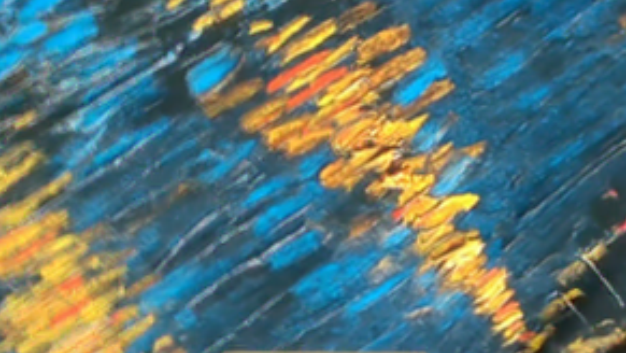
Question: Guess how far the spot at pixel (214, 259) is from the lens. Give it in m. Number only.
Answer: 0.375

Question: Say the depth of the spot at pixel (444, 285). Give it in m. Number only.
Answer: 0.378

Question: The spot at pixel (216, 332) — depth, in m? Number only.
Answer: 0.379

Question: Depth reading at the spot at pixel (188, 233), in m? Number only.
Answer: 0.373

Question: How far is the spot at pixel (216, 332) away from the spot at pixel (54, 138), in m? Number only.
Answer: 0.096

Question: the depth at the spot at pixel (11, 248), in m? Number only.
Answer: 0.372

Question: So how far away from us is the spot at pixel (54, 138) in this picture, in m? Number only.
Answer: 0.367

